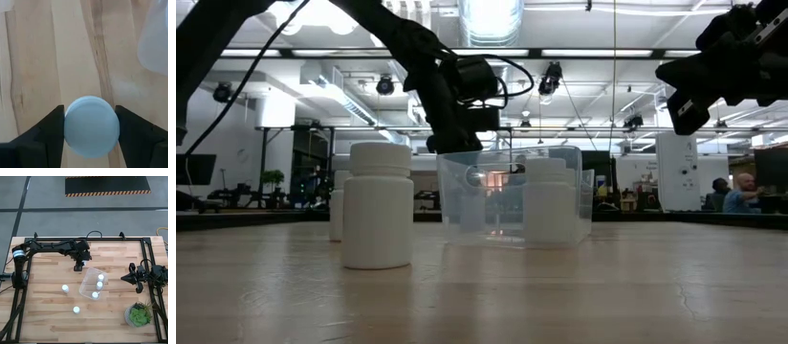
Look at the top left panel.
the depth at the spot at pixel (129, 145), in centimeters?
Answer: 8.1
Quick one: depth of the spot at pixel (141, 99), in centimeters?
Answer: 15.9
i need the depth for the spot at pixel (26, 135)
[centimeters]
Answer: 6.3
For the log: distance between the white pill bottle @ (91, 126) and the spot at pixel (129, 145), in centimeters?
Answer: 2.3
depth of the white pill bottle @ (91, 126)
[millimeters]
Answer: 82
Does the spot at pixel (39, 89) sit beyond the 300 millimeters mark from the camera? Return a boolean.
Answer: False
